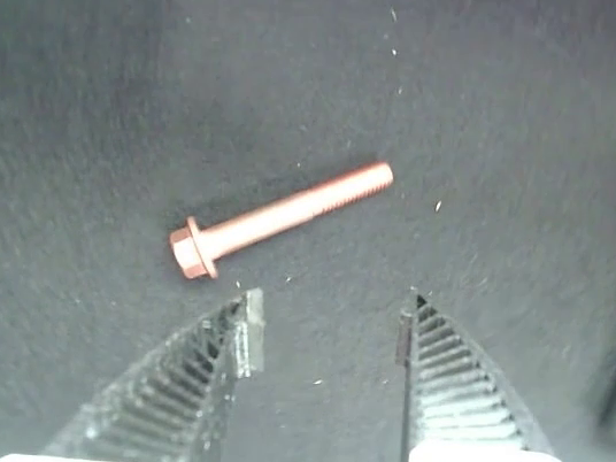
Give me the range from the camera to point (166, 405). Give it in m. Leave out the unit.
0.087
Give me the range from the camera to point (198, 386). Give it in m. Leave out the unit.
0.092
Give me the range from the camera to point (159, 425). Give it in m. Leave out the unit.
0.083
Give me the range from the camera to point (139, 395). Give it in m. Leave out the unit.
0.087
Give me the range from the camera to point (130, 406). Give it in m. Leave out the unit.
0.085
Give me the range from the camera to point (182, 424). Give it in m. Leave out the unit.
0.084
